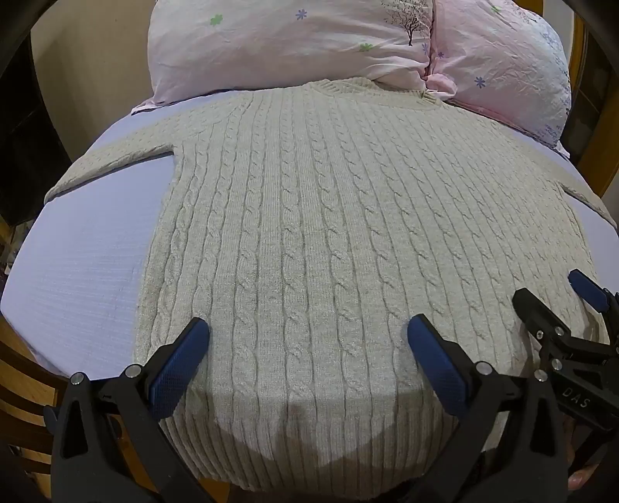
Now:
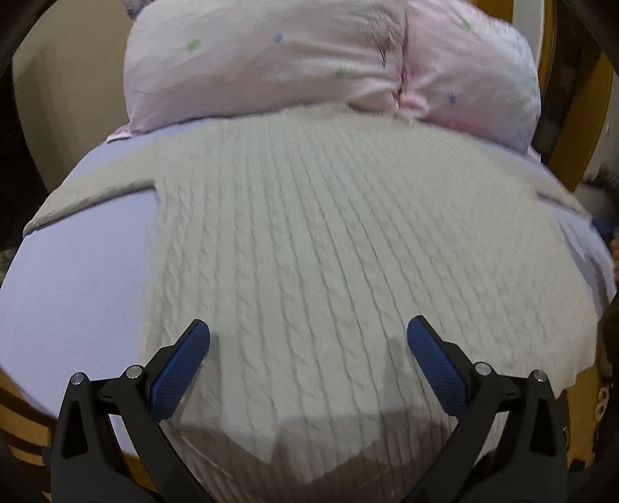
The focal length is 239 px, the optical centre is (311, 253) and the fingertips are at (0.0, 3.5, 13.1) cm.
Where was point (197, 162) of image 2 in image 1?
[217, 130]
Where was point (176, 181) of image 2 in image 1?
[195, 146]
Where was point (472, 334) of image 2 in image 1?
[482, 326]
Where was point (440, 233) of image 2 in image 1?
[458, 213]
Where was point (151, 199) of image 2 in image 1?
[170, 162]
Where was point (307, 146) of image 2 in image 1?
[328, 117]
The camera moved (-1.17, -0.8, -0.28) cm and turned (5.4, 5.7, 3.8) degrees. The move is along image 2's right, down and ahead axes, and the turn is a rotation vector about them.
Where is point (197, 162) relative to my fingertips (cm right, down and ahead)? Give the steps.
Same point in image 1: (217, 130)
Lens distortion: too large to triangulate
Depth by eye ~ 25.5 cm
Right of the camera ~ -13.9 cm
Down from the camera ~ -11.2 cm
Offset = (right, down, depth) - fingertips = (-13.9, -11.2, 25.5) - (0.0, 3.5, 13.1) = (-13.9, -14.7, 12.4) cm
If I closed now, would that point be between the fingertips? no
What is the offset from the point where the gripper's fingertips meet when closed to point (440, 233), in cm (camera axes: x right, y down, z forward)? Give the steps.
Same point in image 1: (458, 213)
Lens distortion: too large to triangulate
Depth by eye ~ 20.7 cm
Right of the camera ~ 12.5 cm
Down from the camera ~ -1.9 cm
Offset = (right, down, depth) - fingertips = (12.5, -1.9, 20.7) - (0.0, 3.5, 13.1) = (12.5, -5.4, 7.6) cm
If I closed now, would that point be between the fingertips? no
